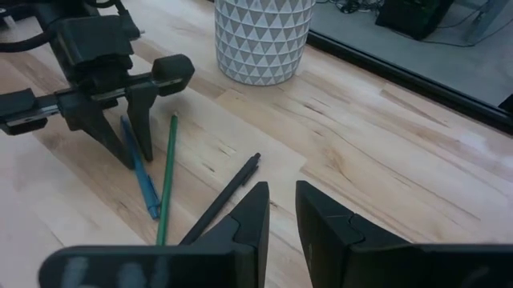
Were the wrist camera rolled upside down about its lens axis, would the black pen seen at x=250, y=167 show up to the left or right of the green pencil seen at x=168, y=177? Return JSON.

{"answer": "left"}

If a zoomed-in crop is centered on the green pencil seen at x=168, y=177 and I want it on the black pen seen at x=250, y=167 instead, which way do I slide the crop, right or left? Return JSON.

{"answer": "right"}

